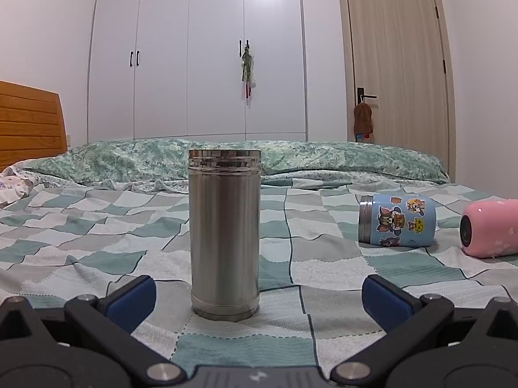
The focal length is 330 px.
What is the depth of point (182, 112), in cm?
229.1
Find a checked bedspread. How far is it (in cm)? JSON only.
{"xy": [87, 237], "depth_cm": 53.4}
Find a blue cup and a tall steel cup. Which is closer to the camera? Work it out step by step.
Blue cup: pixel (398, 226), depth: about 43.5 cm
Tall steel cup: pixel (224, 234), depth: about 26.4 cm
Comparison: 26.4 < 43.5
Closer to the camera: tall steel cup
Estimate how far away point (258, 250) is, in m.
0.287
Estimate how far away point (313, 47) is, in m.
2.193
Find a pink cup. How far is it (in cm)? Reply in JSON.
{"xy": [499, 227], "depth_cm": 35.2}
